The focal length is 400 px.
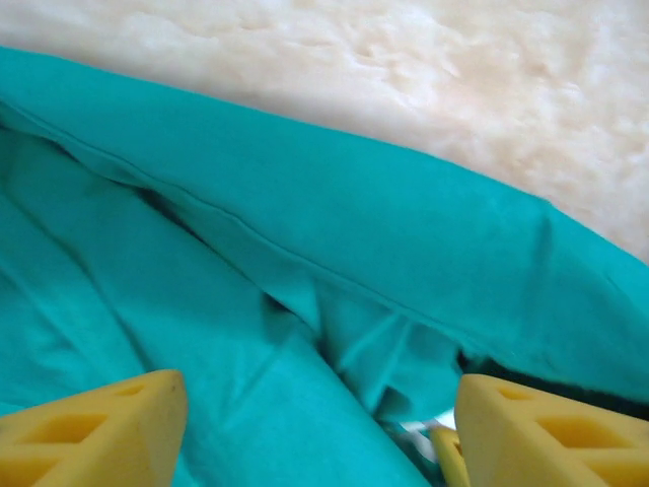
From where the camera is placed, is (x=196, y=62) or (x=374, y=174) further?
(x=196, y=62)

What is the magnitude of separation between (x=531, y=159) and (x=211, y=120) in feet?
0.815

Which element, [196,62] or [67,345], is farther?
[196,62]

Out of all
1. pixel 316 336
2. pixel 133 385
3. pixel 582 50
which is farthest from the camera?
pixel 582 50

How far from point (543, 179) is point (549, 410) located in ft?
0.914

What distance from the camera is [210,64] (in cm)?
23.4

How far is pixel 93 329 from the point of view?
0.573 feet

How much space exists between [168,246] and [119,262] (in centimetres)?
2.3

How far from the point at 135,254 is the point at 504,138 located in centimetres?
26.5

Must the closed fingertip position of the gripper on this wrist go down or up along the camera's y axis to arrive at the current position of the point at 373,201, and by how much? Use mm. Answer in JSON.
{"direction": "up", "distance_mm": 53}

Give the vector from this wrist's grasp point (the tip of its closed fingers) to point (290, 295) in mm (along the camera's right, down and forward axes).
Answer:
(-13, -12, 88)

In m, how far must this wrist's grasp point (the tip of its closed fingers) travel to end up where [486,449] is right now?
0.037

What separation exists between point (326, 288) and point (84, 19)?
197mm

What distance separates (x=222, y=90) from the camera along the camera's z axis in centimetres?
23.5

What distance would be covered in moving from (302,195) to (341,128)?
108 millimetres

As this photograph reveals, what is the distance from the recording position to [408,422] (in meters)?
0.168

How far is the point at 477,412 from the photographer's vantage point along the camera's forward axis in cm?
8.3

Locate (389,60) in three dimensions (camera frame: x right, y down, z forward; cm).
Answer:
(4.9, -12.8, 27.2)

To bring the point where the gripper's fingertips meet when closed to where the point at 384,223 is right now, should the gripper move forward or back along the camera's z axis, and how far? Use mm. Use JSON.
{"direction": "forward", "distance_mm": 68}

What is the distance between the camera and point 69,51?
0.212 m

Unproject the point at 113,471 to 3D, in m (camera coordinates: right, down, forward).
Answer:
(-0.033, 0.036, 0.064)

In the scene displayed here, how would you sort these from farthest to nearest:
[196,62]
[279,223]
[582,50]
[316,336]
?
[582,50] > [196,62] > [316,336] > [279,223]

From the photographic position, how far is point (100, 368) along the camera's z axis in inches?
6.77

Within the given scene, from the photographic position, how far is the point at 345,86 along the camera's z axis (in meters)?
0.260

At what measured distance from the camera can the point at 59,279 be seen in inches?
7.00

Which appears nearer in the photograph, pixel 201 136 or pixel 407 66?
pixel 201 136

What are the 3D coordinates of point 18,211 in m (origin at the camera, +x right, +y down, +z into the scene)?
(-0.135, -0.016, 0.179)
